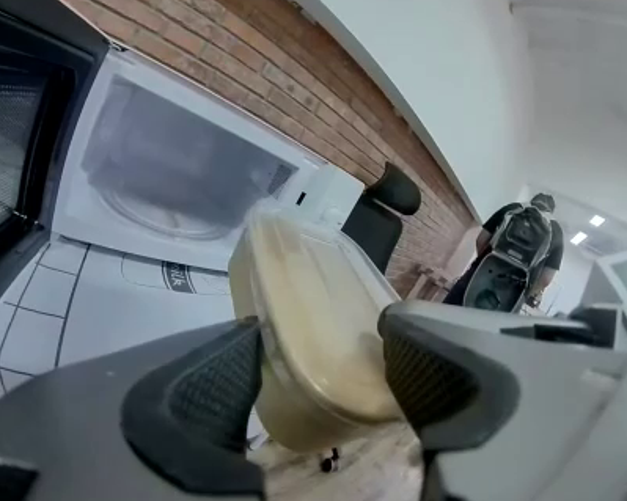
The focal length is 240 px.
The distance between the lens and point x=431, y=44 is 70 cm.
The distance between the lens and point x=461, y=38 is 76 cm.
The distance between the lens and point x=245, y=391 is 9 cm.
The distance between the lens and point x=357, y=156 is 99 cm.
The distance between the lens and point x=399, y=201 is 102 cm.
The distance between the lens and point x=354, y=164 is 100 cm.
